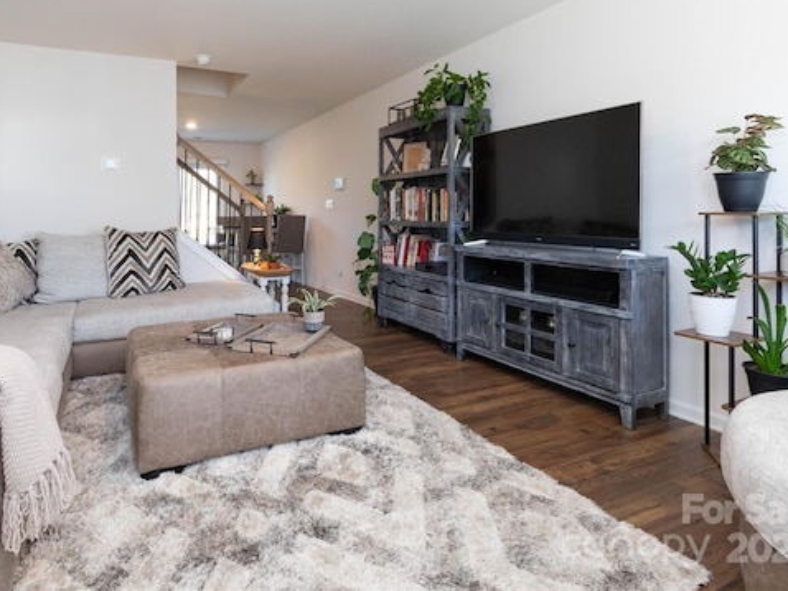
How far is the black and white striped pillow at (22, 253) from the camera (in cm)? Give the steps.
Endpoints: (33, 238), (34, 274)
Actual span ≈ 23.3 cm
Apparent span = √((34 − 33)² + (274 − 238)²) = 36 px
Focal length ≈ 500 px
Distance from the camera = focal length × actual span / apparent span = 500 × 23.3 / 36 = 323.6 cm
